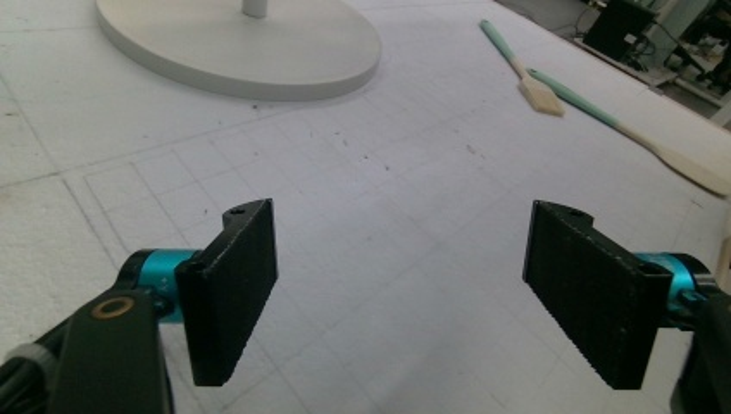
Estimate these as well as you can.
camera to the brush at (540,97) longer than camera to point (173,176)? Yes.
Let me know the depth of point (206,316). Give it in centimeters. The camera is 6.8 centimeters from point (206,316).
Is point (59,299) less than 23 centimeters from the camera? Yes.
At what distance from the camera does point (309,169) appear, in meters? I'd say 0.207 meters.
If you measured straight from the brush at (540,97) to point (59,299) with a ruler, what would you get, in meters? Looks like 0.373 meters.
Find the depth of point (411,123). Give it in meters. It's roughly 0.267 meters from the lens.
